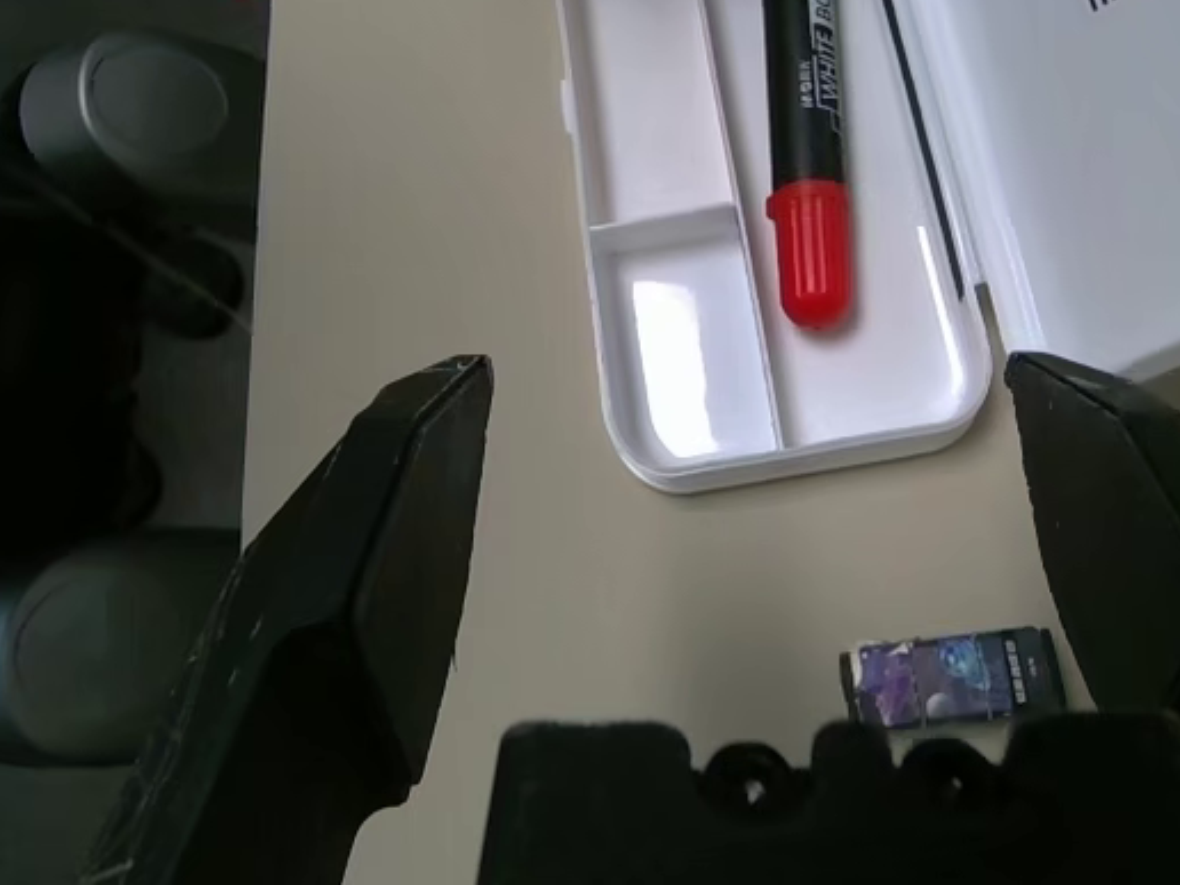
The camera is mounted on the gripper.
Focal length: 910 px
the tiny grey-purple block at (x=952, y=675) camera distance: 18cm
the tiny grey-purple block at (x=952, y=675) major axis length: 4cm
